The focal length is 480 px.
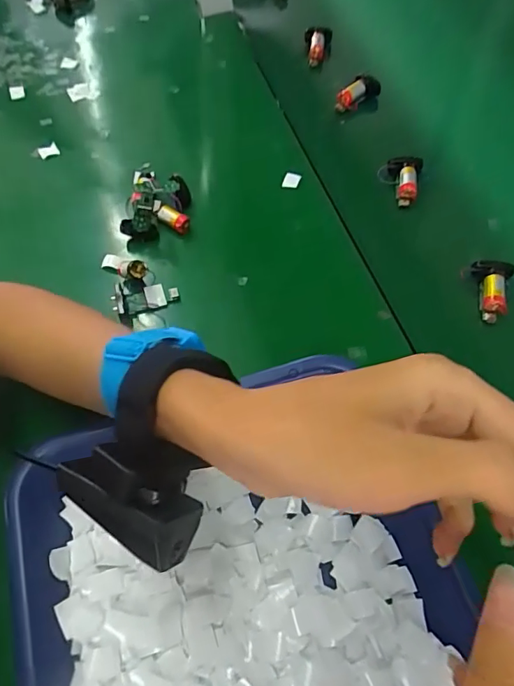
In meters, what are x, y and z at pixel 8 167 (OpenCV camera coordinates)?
(-0.261, -0.184, 0.509)

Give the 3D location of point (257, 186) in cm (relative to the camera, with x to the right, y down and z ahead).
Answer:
(0.0, -15.8, 48.9)

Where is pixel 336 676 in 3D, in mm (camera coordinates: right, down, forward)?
(45, 186, 271)

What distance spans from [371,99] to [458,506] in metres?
0.485

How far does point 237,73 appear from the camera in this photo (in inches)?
22.48

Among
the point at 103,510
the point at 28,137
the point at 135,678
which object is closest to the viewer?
the point at 103,510

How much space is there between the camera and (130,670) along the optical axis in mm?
272

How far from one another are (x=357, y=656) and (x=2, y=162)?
54.4 cm

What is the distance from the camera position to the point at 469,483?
151mm

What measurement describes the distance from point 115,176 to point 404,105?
0.548 m

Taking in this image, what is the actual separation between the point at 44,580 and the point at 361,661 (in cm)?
19.1

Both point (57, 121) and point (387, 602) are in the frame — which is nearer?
point (387, 602)

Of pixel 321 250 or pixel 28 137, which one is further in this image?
pixel 28 137

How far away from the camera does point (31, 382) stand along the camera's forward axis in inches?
12.28

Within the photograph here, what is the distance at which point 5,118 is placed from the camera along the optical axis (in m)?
0.551

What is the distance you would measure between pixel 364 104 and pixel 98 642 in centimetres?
56.2

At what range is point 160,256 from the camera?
458 mm

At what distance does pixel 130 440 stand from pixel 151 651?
145 millimetres

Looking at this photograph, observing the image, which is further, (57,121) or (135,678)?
(57,121)

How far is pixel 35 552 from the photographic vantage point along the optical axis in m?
0.298

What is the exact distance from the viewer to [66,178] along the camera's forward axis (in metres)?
0.500

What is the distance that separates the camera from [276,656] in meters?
0.277

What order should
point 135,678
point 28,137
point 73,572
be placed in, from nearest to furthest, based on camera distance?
point 135,678 → point 73,572 → point 28,137
